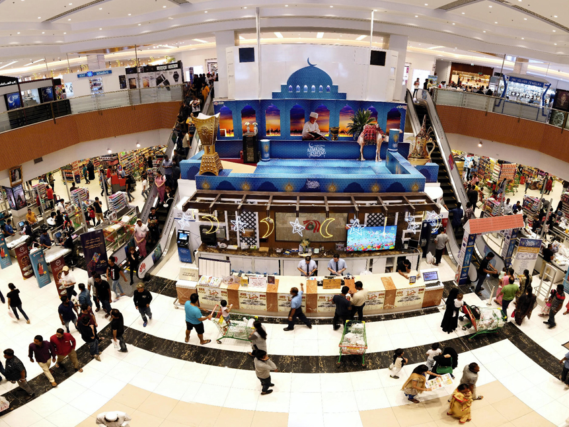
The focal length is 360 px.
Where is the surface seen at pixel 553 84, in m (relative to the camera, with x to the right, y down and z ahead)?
(20.53, -9.86, 26.63)

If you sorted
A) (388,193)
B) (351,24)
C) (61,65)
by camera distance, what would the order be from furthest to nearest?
(61,65) > (351,24) > (388,193)

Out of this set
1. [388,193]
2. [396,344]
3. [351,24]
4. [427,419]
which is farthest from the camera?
[351,24]

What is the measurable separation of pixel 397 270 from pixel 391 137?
5.68 meters

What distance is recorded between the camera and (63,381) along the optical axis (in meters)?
7.69

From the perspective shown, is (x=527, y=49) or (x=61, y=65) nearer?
(x=527, y=49)

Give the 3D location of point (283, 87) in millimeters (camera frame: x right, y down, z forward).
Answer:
(-43, -5168, 14672)

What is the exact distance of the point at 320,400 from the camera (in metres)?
7.02

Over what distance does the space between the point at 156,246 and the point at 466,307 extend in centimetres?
957

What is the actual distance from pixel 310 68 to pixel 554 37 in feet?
45.6

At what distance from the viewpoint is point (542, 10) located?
13.8 metres

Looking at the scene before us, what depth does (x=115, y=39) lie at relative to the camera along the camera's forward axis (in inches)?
811

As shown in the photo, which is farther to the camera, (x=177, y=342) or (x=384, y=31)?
(x=384, y=31)

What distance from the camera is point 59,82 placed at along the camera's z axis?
1688 centimetres

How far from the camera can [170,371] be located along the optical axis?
7871mm

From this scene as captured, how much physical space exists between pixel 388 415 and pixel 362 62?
12.6 meters

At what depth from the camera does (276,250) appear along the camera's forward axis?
10.9 metres

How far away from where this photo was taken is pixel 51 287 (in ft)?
36.9

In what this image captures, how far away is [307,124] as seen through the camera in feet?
47.8

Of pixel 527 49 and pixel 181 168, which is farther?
pixel 527 49

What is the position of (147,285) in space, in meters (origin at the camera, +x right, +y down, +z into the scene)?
(-4.16, 2.18, 11.03)

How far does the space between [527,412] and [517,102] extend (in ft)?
46.5

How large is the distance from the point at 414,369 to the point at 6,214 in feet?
54.0
